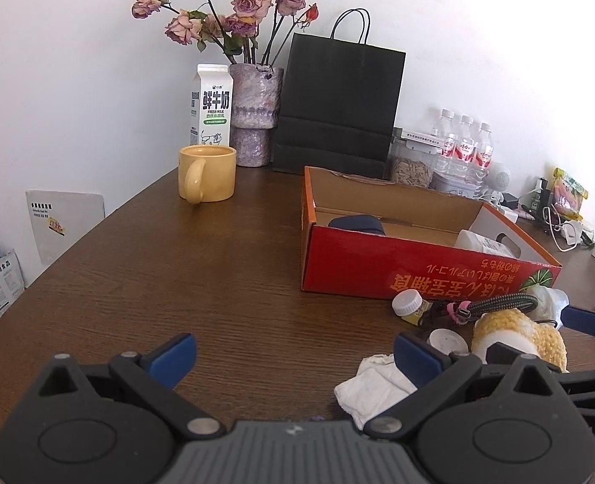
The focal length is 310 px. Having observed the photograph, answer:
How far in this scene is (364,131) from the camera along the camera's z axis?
639 millimetres

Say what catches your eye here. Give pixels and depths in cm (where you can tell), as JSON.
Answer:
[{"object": "white bottle", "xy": [485, 242], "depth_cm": 36.8}, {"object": "small white-capped jar", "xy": [408, 304], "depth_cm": 26.9}, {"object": "yellow-and-white plush toy", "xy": [518, 339], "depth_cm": 17.7}, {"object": "white cloth", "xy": [374, 391], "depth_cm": 18.4}, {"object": "dark pouch", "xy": [358, 223]}, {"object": "red cardboard box", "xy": [422, 268], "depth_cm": 27.8}]

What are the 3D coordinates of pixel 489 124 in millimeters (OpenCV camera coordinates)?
(527, -331, 696)

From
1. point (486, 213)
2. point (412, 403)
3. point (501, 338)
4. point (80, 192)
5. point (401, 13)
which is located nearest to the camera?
point (412, 403)

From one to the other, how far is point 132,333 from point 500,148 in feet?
3.08

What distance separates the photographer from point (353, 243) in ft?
0.88

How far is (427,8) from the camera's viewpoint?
57.3cm

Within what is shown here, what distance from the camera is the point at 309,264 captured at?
28.0cm

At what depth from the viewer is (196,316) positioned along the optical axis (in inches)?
9.70

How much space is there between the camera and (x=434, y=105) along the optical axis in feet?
2.28

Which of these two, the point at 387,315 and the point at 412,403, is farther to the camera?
the point at 387,315

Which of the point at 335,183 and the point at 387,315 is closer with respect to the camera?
the point at 387,315

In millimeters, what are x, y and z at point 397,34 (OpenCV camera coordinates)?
(246, -518, 618)

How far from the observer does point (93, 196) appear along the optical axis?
0.84 meters

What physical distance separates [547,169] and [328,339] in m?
0.96

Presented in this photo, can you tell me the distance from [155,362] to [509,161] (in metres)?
0.97

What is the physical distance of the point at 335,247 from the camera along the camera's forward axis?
0.27 meters

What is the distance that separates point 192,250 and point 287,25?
23.92 inches
